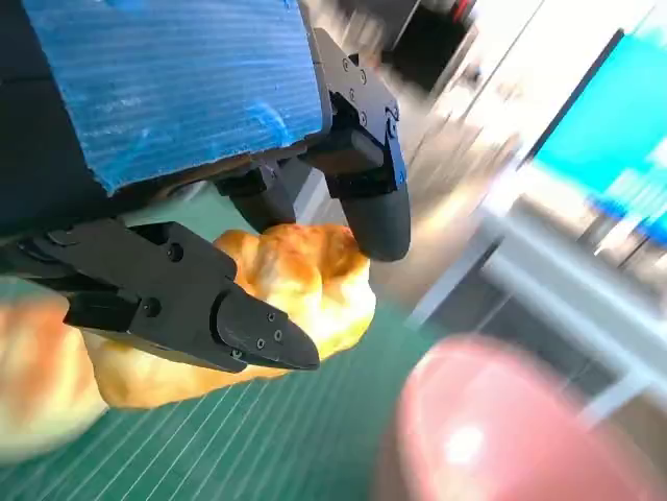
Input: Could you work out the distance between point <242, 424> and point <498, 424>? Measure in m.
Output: Estimated: 0.177m.
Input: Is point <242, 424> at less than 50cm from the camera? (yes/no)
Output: Yes
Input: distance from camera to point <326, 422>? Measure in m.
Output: Around 0.298m.
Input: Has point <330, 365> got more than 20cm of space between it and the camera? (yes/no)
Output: Yes
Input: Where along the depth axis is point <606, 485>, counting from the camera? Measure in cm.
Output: Looks like 25.9cm.
